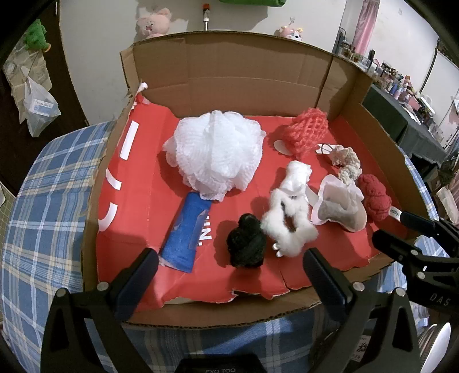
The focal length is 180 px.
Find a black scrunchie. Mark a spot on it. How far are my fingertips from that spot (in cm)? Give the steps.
Where the fingertips would meet: pixel (229, 244), depth: about 13.1 cm
Black scrunchie: pixel (246, 244), depth: about 13.2 cm
Forward = object depth - fingertip depth = 13.2 - 13.1 = 0.1 cm
Right of the fingertips: about 1.3 cm
Down from the fingertips: about 0.0 cm
Distance = sqrt(forward^2 + right^2 + down^2) = sqrt(0.1^2 + 1.3^2 + 0.0^2) = 1.3 cm
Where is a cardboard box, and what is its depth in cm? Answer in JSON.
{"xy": [229, 77], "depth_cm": 20.1}
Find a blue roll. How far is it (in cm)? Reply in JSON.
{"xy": [186, 232], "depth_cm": 14.5}
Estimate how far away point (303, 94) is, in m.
0.233
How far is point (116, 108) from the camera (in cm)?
94.8
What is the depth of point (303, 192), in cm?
17.2
